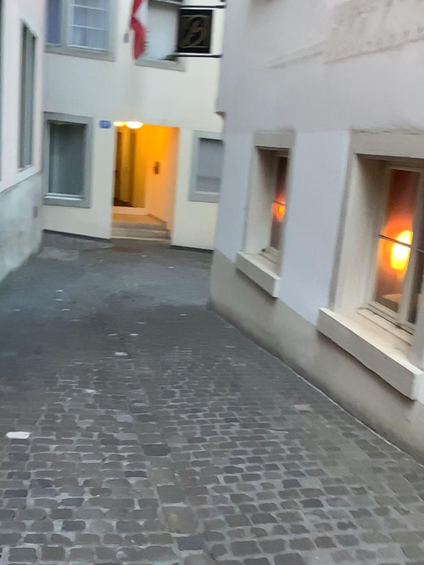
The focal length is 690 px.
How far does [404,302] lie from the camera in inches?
164

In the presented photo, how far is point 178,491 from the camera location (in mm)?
2903

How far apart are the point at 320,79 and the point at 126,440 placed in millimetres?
2947

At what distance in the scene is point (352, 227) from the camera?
4435 mm

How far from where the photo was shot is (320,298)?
15.7 feet

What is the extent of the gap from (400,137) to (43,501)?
8.48 feet

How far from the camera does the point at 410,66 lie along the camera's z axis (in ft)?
12.0

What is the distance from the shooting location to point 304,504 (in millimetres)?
2806

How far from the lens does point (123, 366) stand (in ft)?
16.3

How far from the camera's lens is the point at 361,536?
2525mm

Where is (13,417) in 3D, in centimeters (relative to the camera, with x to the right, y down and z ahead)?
(-104, 72, 367)

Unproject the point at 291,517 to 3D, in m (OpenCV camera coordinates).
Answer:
(0.31, 0.93, 2.69)

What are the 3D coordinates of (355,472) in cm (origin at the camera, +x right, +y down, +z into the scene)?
(68, 89, 317)

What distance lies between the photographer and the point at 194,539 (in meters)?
2.48
